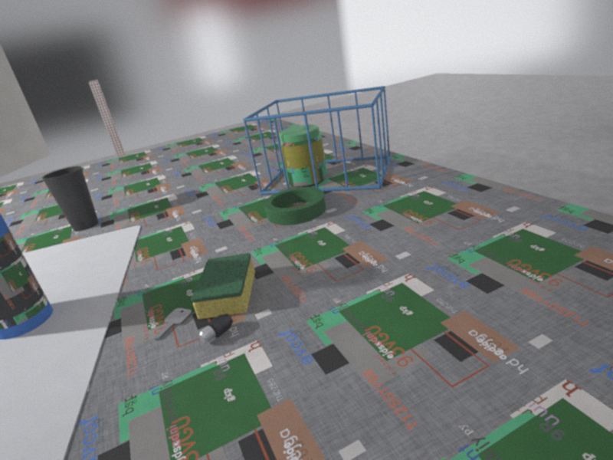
How far is the plug at (216,327) from me, looking through this camera, in centimetres? Leave out the unit. -> 41
What distance separates the spot at pixel (202,437) from the camera, in centimetres? Leave out the unit. -> 31
How far away does the jar at (302,156) sit from the point where this was shot, in centimetres? Leave out the unit. -> 74
How far away from the viewer does the cup at (73,197) sit, in centimetres? Leave out the unit. -> 73
How much more remote from the camera is the spot at pixel (339,93) than the key at (174,320), in centimetres? Leave out the unit. -> 35
